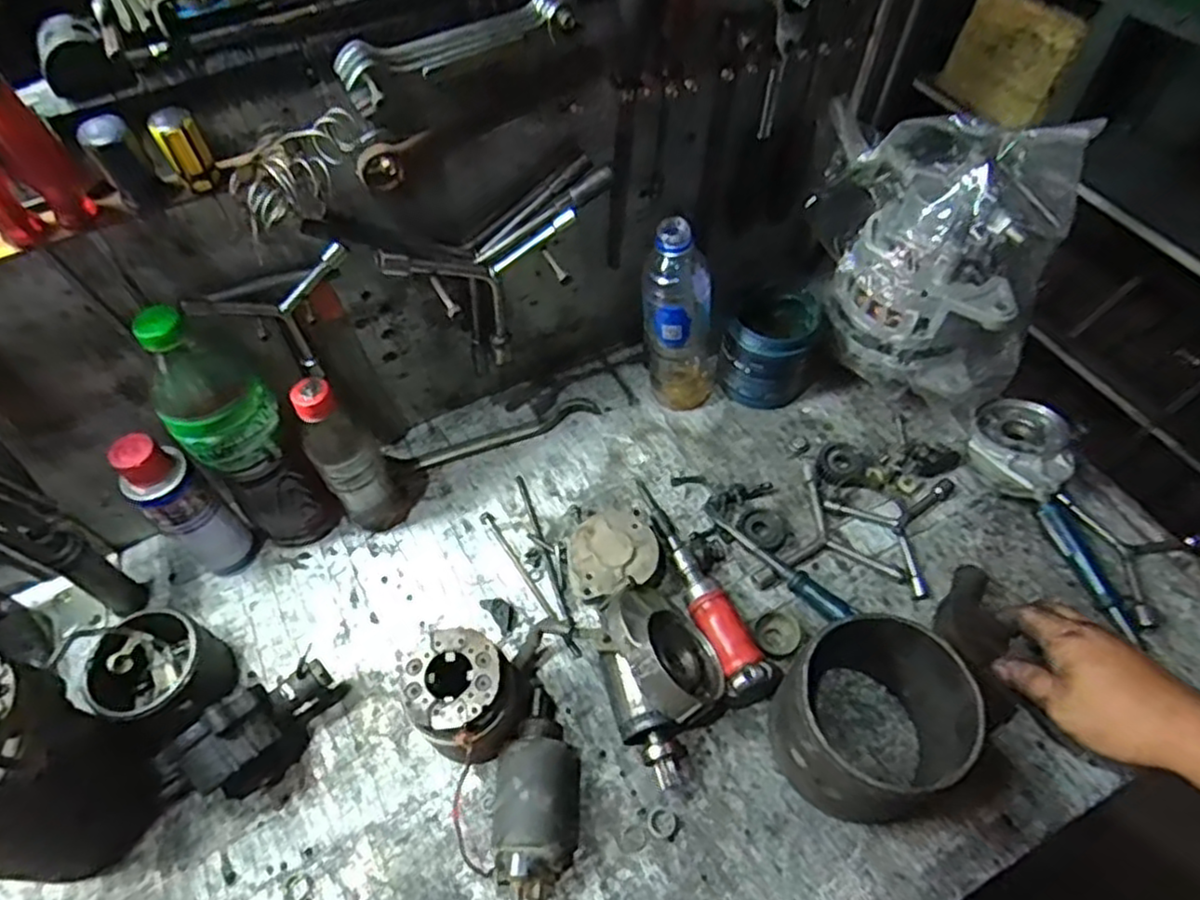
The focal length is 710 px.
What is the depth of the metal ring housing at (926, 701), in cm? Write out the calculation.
Opposite edges: (769, 718), (986, 718)
Actual size parallel to the image plane: about 15.9 cm
Apparent size = 986 - 769 = 217 px
Distance from the camera = focal length * actual size / apparent size = 710 * 15.9 / 217 = 52.0 cm
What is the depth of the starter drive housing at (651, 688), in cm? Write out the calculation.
Opposite edges: (618, 591), (683, 785)
Actual size parallel to the image plane: about 16.0 cm
Apparent size = sqrt((683 - 618)^2 + (785 - 591)^2) = 205 px
Distance from the camera = focal length * actual size / apparent size = 710 * 16.0 / 205 = 55.4 cm
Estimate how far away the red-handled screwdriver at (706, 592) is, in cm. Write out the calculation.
Opposite edges: (642, 481), (741, 707)
Actual size parallel to the image plane: about 21.6 cm
Apparent size = sqrt((741 - 642)^2 + (707 - 481)^2) = 247 px
Distance from the camera = focal length * actual size / apparent size = 710 * 21.6 / 247 = 62.1 cm
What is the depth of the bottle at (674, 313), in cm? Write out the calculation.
Opposite edges: (672, 215), (682, 410)
Actual size parallel to the image plane: about 18.7 cm
Apparent size = sqrt((682 - 672)^2 + (410 - 215)^2) = 195 px
Distance from the camera = focal length * actual size / apparent size = 710 * 18.7 / 195 = 68.1 cm
